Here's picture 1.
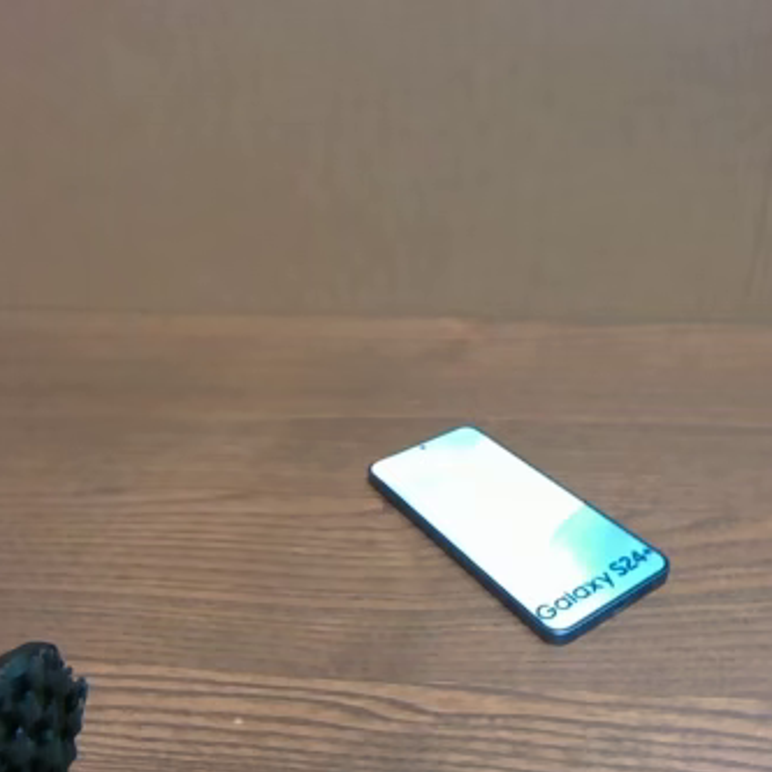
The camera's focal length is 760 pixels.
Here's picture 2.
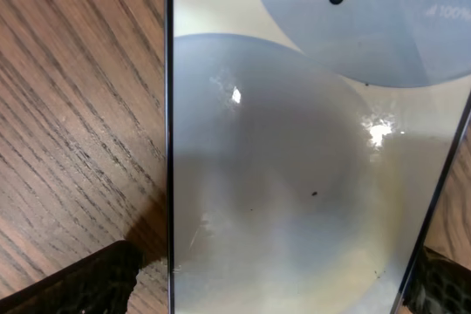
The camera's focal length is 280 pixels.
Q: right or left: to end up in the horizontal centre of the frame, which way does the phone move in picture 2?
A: Left
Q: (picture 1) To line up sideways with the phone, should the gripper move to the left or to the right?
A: Right
